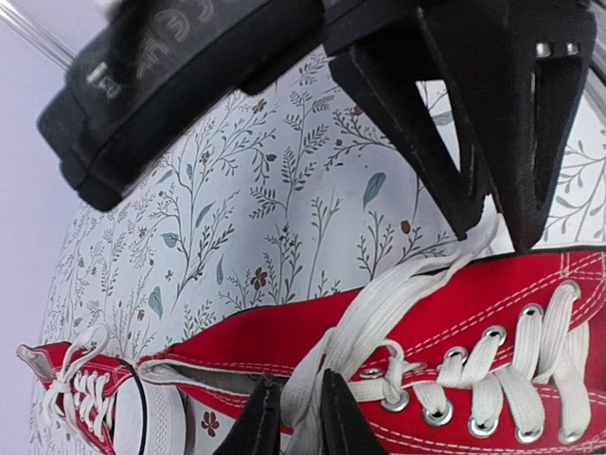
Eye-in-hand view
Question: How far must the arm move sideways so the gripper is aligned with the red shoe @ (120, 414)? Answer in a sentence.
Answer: The lateral move that lines the hand up with the red shoe @ (120, 414) is 0.116 meters left.

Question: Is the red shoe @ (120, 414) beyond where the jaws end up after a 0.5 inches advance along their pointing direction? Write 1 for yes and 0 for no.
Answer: 1

